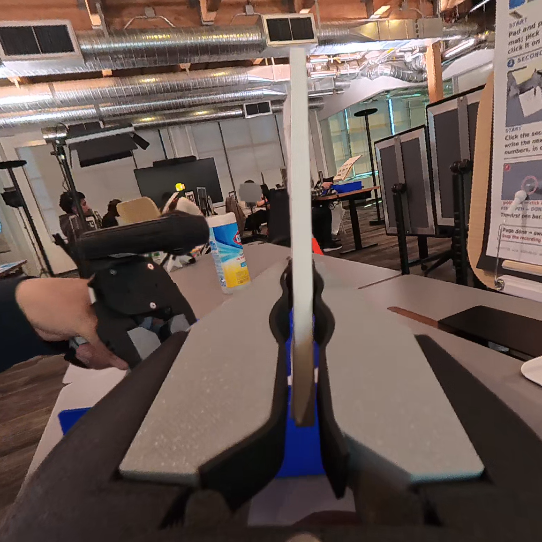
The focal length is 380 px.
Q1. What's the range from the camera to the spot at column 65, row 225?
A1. 2479 mm

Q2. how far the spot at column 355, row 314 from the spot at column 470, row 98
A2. 932 mm

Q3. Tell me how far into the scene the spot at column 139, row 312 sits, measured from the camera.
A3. 329 mm

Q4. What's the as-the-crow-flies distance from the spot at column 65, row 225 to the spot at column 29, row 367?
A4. 1439 mm

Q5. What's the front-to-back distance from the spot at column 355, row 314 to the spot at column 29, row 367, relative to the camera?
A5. 3081 mm

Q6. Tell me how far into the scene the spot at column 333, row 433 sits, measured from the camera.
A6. 68 mm

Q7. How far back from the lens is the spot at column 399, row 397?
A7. 74 mm

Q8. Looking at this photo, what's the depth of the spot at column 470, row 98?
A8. 831 mm

